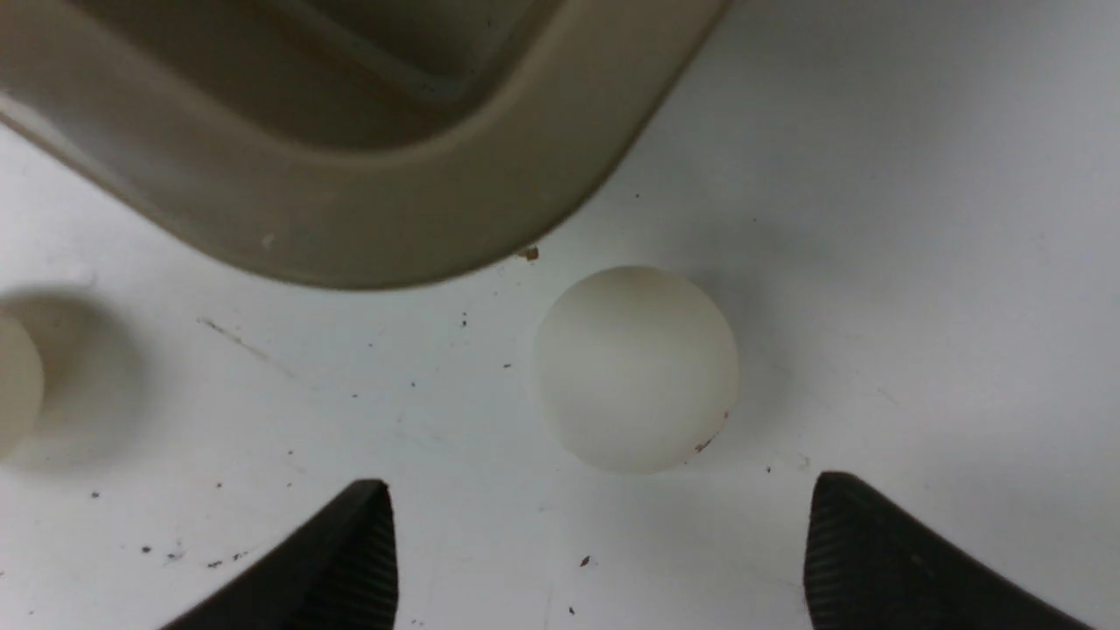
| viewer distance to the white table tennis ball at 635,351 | 18 centimetres |
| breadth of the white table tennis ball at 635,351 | 5 centimetres |
